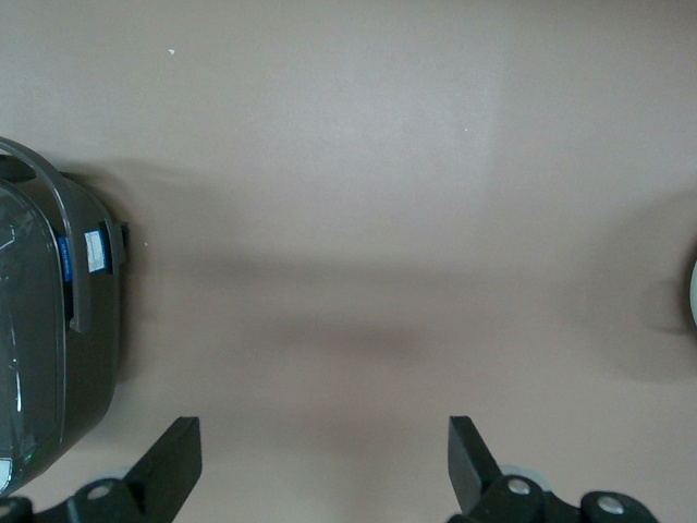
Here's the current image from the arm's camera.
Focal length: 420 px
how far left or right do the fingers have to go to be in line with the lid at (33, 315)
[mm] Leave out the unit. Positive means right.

-307

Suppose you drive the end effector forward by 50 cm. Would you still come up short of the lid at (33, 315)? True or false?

false

